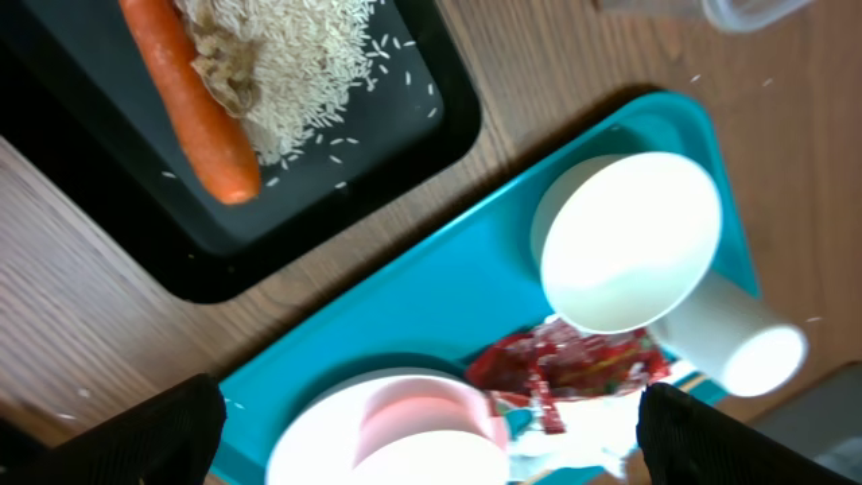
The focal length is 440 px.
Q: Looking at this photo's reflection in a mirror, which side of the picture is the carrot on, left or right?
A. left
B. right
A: B
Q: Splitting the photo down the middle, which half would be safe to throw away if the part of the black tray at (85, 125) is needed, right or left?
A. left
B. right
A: B
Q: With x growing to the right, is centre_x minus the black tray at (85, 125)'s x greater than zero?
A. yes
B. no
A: A
